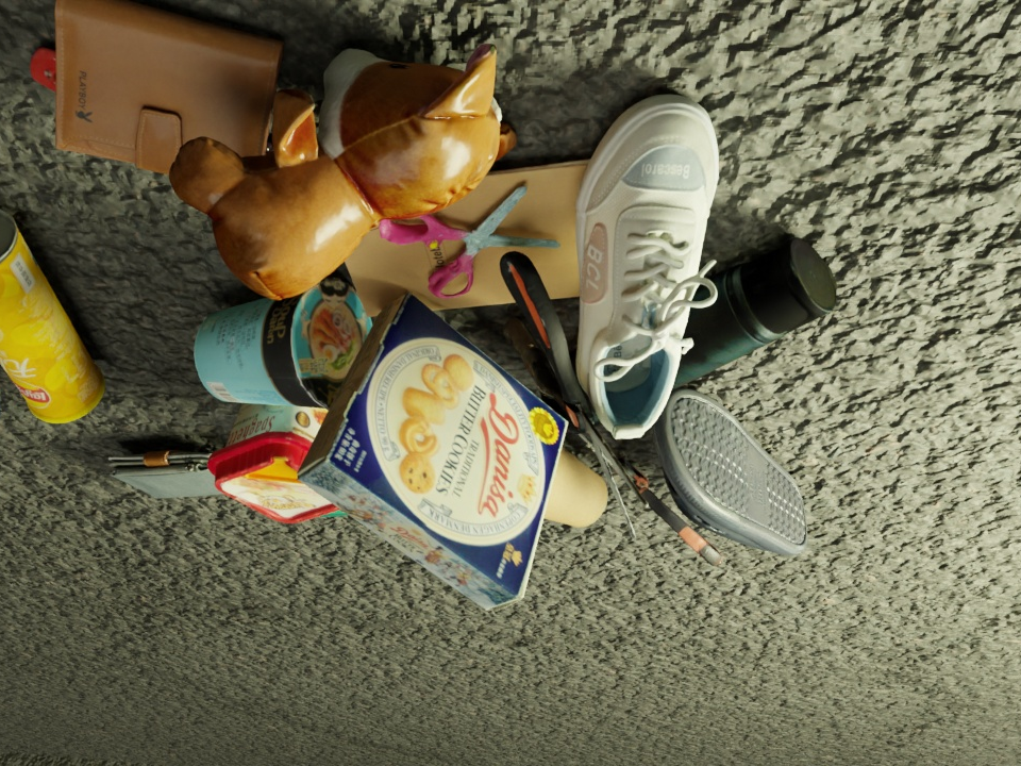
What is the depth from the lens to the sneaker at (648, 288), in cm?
65.2
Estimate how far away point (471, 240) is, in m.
0.698
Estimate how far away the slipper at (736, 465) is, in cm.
92.5
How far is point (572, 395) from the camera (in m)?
0.706
